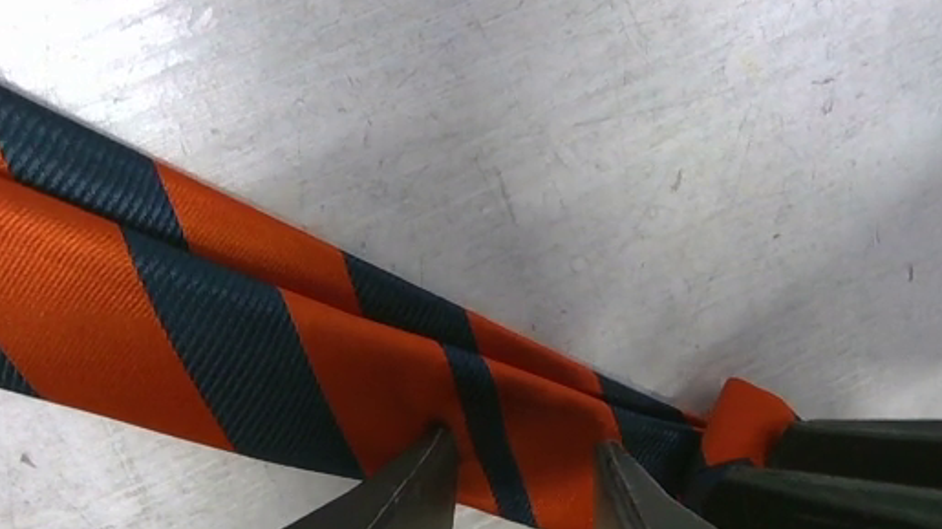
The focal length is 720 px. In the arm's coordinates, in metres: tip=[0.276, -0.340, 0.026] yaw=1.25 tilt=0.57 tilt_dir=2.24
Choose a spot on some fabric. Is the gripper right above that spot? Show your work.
Fabric: at (136, 297)
Spot straight below the gripper: (516, 445)
Gap right in the image: about -0.064 m
Gap up in the image: about 0.040 m
Image right, in the arm's axes = (cos(yaw), sin(yaw)) = (cos(1.25), sin(1.25)) = (0.315, 0.949)
Image up, in the arm's axes = (-sin(yaw), cos(yaw)) = (-0.949, 0.315)
Move = gap right * image right + gap up * image up = -0.064 * (0.315, 0.949) + 0.040 * (-0.949, 0.315) = (-0.058, -0.048) m
Goal = tip + move = (0.276, -0.340) + (-0.058, -0.048) = (0.218, -0.388) m
Distance to move = sqrt((-0.058)^2 + (-0.048)^2) = 0.075 m
Lined up (within 0.02 m)? 0.075 >= 0.02, so no
